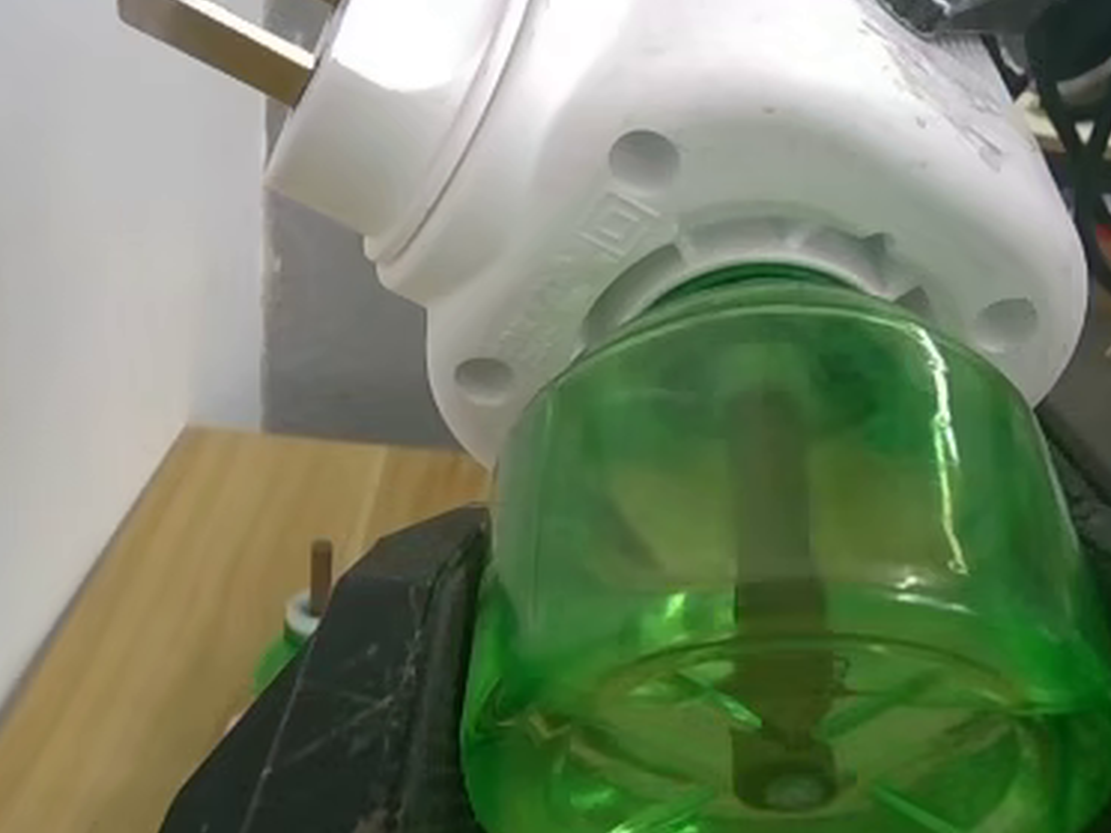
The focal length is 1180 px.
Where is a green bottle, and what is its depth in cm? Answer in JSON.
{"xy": [795, 676], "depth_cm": 7.0}
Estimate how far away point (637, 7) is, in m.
0.096
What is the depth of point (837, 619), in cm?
6.7
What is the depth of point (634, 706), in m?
0.072
